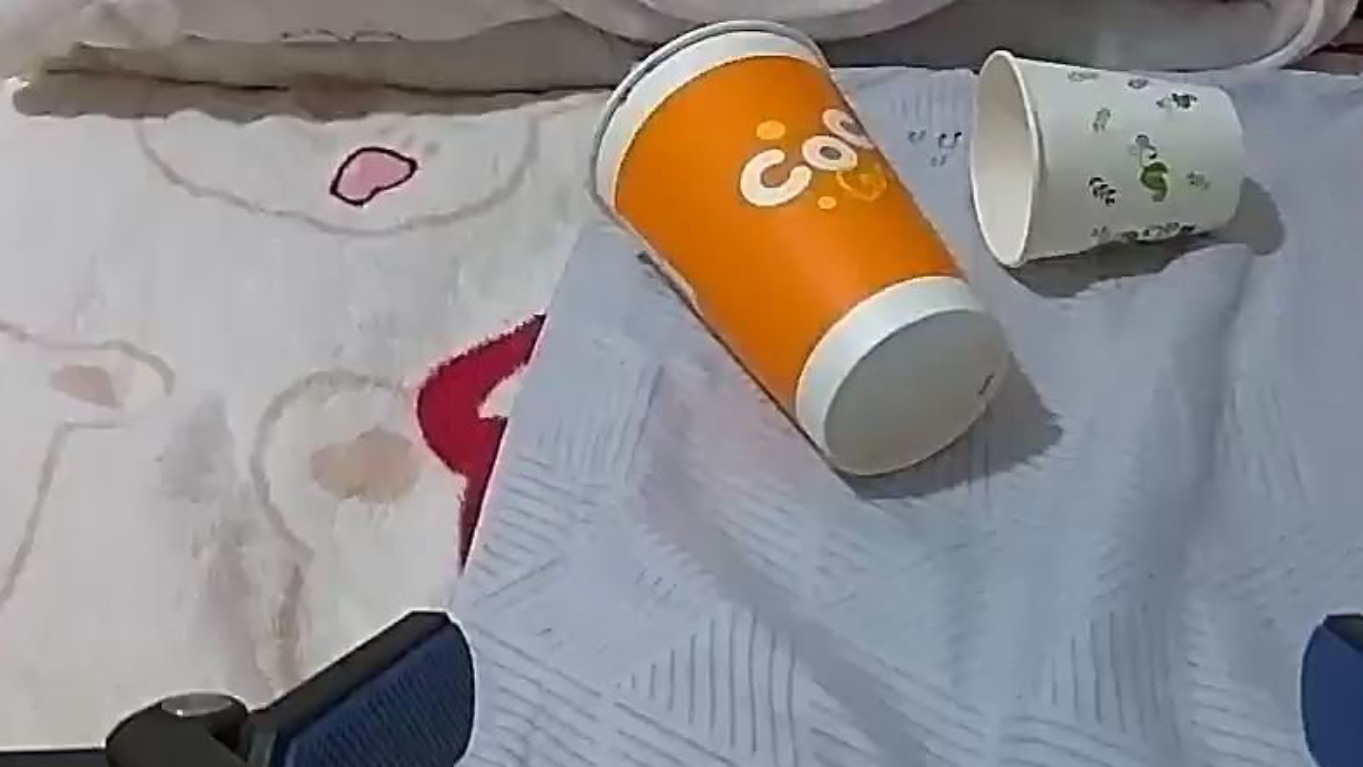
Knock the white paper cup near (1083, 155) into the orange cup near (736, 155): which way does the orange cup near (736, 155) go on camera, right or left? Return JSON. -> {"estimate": "left"}
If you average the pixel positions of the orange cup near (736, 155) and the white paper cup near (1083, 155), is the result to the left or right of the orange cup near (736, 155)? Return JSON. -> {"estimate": "right"}
